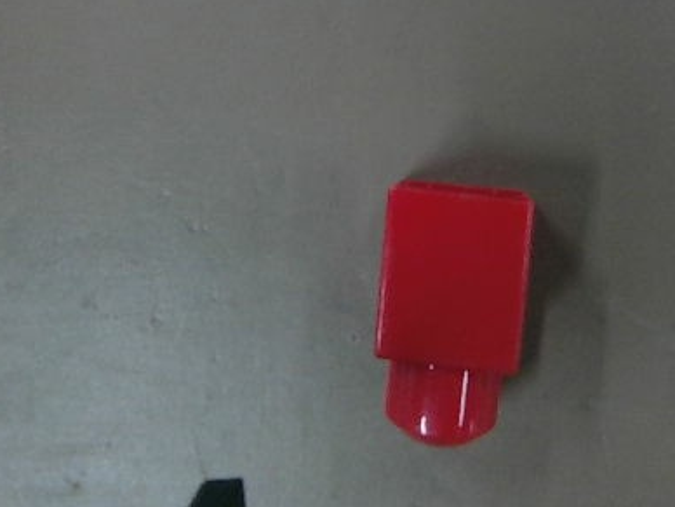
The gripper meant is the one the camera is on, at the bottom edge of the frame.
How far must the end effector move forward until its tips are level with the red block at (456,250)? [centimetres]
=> About 1.5 cm along the axis.
